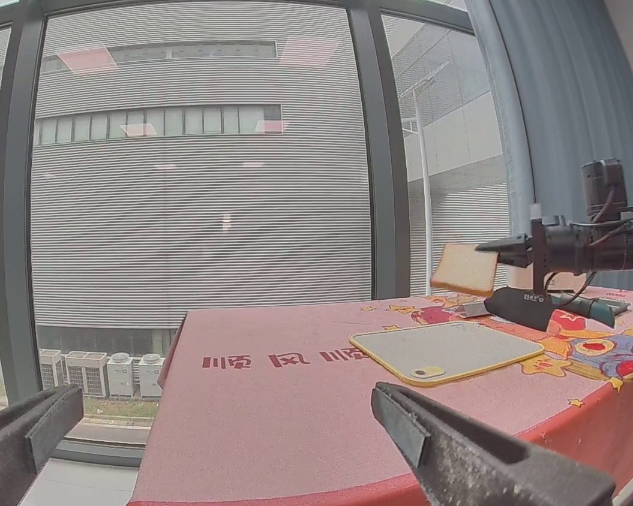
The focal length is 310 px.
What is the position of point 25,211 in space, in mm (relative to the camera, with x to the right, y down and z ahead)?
(-1068, -151, 832)

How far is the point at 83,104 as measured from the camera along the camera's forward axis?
0.911 metres

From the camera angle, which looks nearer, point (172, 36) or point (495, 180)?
point (172, 36)

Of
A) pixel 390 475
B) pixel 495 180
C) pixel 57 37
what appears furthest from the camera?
pixel 495 180

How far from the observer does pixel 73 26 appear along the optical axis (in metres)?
0.863

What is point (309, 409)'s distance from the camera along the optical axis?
29.6 cm

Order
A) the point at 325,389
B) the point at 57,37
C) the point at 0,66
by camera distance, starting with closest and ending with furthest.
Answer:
the point at 325,389, the point at 0,66, the point at 57,37

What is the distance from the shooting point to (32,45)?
2.482 feet

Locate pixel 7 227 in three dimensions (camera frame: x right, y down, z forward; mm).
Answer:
(-1046, -81, 734)

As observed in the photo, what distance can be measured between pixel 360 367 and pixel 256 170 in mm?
901

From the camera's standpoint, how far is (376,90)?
1170 mm

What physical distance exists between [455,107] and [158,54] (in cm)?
131.2

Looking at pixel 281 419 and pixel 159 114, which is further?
pixel 159 114

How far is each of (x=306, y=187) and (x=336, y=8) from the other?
0.867 m

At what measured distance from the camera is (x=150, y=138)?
3.297 ft

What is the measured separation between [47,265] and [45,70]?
84.3 cm

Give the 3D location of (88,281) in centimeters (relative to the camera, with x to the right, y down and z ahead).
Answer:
(-83.0, 11.8, 95.5)

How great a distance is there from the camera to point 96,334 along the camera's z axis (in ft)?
3.194

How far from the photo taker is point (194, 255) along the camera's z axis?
3.530 ft

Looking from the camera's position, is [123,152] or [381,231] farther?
[381,231]

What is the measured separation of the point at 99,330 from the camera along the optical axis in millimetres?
976

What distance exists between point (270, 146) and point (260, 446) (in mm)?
1083

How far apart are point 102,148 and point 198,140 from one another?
37.9 cm
